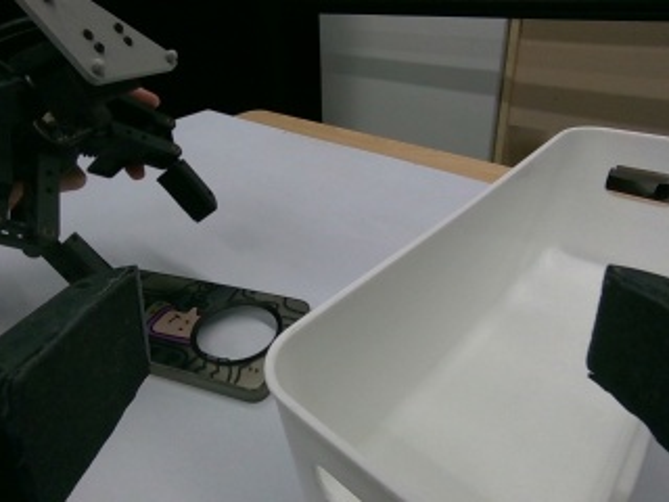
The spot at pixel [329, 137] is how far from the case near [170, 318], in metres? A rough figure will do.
I'd say 0.43 m.

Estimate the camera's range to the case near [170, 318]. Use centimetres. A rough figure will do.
It's about 29 cm away.

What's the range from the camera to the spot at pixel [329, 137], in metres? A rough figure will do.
I'd say 0.65 m.

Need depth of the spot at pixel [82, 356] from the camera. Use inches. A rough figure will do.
The depth is 3 in.

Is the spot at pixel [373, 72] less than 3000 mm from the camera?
yep

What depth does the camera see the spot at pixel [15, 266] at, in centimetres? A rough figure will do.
The depth is 37 cm.

